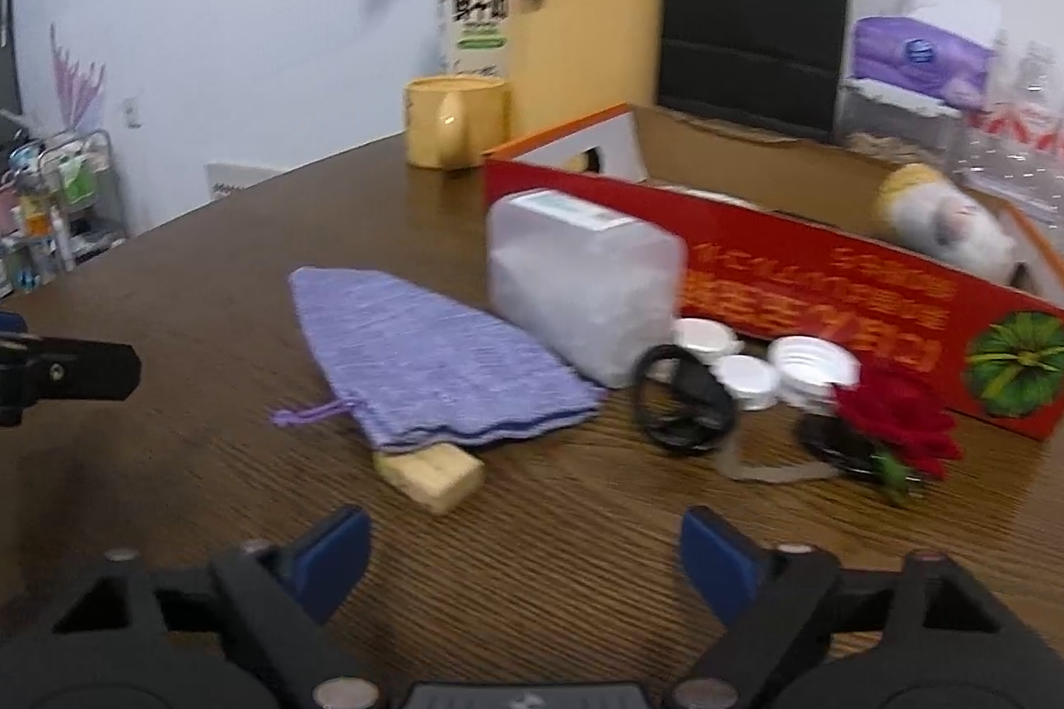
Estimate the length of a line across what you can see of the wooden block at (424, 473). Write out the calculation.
True size ≈ 2.2 cm
Endpoints: (409, 497), (445, 443)
Size in the image = √((445 - 409)² + (497 - 443)²) = 65 px
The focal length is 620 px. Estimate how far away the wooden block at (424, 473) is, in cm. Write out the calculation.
Depth = focal length · true size / size in the image = 620 · 2.2 / 65 = 21.0 cm
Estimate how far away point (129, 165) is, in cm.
139.4
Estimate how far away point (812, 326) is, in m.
0.27
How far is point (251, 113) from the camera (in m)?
1.06
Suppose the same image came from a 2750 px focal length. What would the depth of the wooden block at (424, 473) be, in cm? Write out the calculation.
Depth = focal length · true size / size in the image = 2750 · 2.2 / 65 = 93.1 cm
